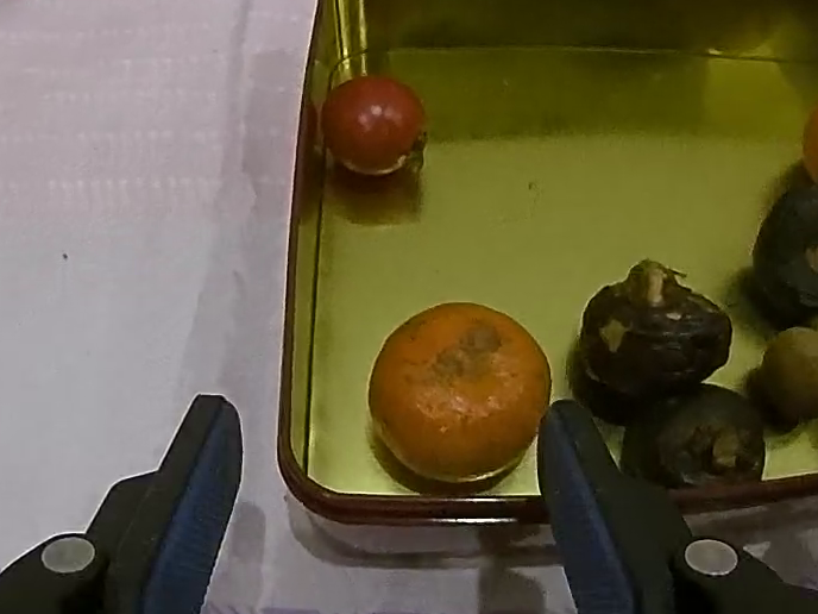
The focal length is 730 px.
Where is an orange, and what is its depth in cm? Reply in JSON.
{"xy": [457, 382], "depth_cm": 15.5}
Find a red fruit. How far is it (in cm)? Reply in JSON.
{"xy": [371, 119], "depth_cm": 21.0}
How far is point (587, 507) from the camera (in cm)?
9.1
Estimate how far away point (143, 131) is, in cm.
24.5
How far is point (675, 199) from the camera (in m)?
0.222
